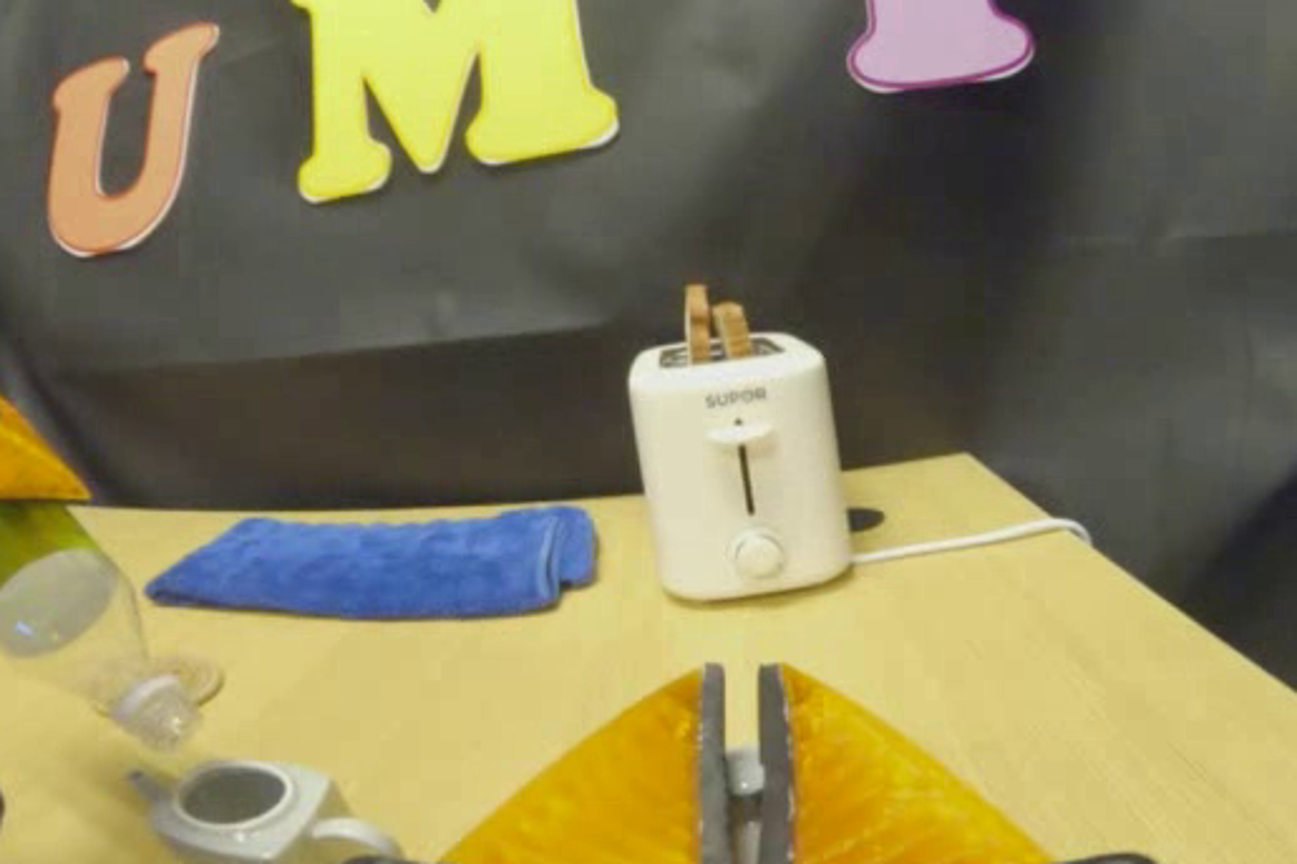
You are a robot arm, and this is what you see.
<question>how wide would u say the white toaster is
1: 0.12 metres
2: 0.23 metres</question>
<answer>1: 0.12 metres</answer>
